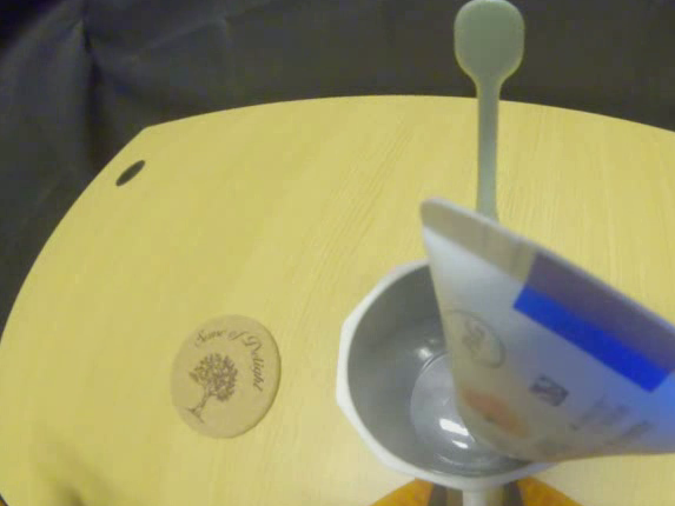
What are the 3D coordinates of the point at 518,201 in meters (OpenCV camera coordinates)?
(0.127, -0.046, 0.252)

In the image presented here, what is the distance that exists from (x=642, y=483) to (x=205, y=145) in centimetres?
55.4

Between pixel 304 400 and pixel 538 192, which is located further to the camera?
pixel 538 192

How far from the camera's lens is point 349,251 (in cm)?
26.5

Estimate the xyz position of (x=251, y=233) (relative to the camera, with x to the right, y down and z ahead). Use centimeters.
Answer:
(-7.2, -2.0, 30.9)

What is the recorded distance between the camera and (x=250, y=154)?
0.40 meters

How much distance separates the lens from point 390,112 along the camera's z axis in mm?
380

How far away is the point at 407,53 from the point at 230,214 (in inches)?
11.39

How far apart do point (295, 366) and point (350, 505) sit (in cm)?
9.7

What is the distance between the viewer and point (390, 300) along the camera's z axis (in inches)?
4.72

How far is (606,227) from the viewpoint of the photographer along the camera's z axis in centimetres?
21.5

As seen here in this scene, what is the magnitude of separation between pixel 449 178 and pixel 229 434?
259 mm

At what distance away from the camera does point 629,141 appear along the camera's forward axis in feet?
0.88

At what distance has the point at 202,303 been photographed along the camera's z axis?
279 millimetres

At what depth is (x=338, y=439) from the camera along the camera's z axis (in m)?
0.18

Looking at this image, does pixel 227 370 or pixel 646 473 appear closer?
pixel 646 473
